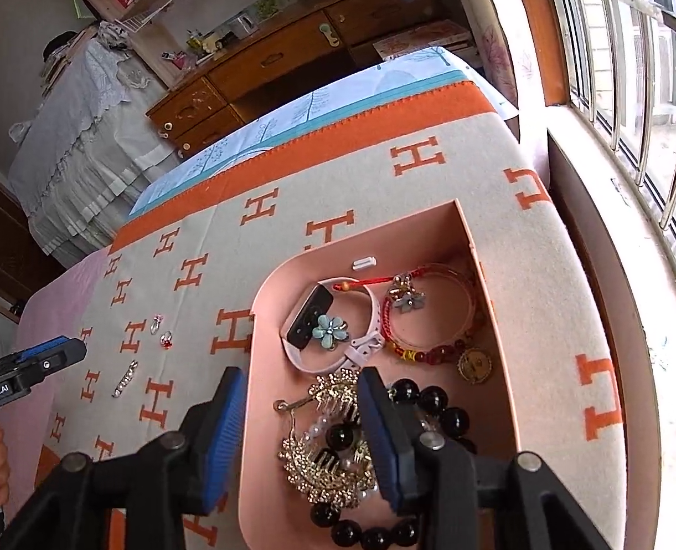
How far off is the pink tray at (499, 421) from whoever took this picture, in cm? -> The pink tray at (499, 421) sits 14.1 cm from the camera.
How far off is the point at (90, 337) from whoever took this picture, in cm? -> The point at (90, 337) sits 40.6 cm from the camera.
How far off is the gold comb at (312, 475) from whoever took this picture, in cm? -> The gold comb at (312, 475) sits 15.1 cm from the camera.
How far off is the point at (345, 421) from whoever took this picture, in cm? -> The point at (345, 421) sits 16.7 cm from the camera.
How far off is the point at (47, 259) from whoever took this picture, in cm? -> The point at (47, 259) sits 236.7 cm from the camera.
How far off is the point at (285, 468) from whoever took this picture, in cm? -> The point at (285, 468) sits 16.4 cm from the camera.
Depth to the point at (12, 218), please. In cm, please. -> The point at (12, 218) lies at roughly 207.8 cm from the camera.
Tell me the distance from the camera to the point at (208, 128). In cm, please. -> The photo places the point at (208, 128) at a depth of 120.4 cm.
